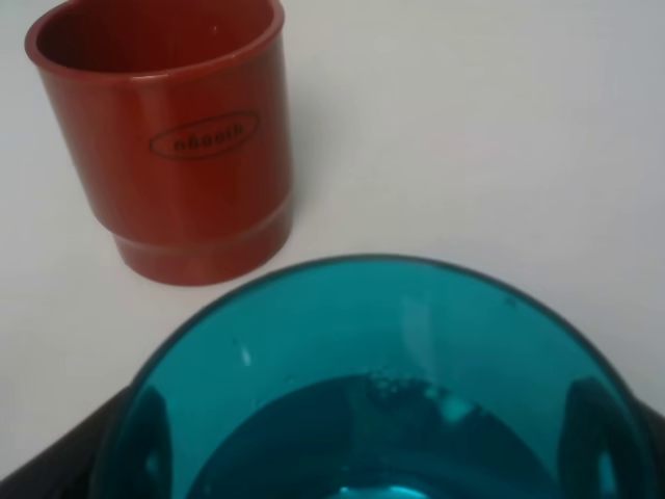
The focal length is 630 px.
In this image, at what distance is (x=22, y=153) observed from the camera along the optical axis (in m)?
0.311

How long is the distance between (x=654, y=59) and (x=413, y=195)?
0.623 ft

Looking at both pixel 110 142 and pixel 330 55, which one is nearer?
pixel 110 142

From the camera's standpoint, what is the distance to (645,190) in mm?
265

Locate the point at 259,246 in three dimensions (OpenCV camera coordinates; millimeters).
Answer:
(-26, 0, 228)

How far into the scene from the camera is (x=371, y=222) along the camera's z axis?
0.841 ft

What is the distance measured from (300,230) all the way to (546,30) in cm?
23.7

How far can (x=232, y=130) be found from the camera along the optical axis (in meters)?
0.190

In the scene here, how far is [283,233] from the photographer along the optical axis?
0.239 metres

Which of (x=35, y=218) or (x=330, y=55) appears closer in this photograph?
(x=35, y=218)

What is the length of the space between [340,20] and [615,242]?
25.4 centimetres

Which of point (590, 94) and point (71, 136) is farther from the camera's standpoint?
point (590, 94)

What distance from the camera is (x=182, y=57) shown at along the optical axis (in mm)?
241

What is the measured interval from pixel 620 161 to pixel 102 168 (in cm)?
21.6

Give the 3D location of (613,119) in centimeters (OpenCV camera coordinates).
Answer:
(13.7, -6.2, 31.0)

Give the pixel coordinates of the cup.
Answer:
(384, 396)

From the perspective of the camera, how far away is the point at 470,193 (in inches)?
10.56

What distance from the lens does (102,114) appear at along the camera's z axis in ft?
0.585
